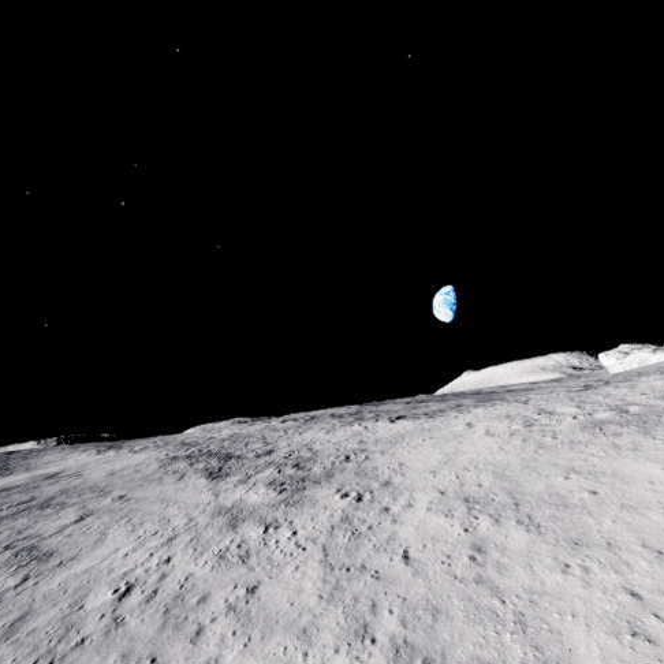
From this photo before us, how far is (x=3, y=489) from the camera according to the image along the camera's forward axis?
4262 centimetres

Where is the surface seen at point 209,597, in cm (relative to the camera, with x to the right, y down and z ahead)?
(-359, 791, 1332)

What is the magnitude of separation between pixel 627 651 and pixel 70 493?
3639cm

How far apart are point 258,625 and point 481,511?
24.6ft

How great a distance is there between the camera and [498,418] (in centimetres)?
2838

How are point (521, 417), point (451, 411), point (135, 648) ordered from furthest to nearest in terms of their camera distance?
point (451, 411)
point (521, 417)
point (135, 648)

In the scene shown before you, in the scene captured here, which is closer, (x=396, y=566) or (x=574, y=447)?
(x=396, y=566)

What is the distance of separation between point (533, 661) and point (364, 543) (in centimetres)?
698

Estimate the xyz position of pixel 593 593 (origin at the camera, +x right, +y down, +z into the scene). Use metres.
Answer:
(5.44, 5.45, 9.09)

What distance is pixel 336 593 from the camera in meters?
11.8

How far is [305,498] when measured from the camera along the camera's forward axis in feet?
68.2

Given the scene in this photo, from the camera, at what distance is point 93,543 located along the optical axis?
2076cm

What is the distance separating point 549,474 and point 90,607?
52.3ft

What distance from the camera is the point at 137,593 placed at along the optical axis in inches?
577

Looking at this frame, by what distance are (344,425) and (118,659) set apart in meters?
38.5

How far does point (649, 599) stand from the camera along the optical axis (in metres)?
8.47

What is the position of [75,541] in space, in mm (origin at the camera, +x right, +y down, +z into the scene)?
(-12142, 10037, 21474)

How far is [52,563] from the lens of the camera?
1908cm

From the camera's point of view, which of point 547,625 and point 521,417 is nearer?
point 547,625

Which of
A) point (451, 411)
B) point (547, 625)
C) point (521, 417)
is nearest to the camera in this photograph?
point (547, 625)

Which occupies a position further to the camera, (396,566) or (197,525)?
(197,525)

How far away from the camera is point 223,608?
12.5 meters

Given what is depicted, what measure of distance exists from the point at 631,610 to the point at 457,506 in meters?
7.08
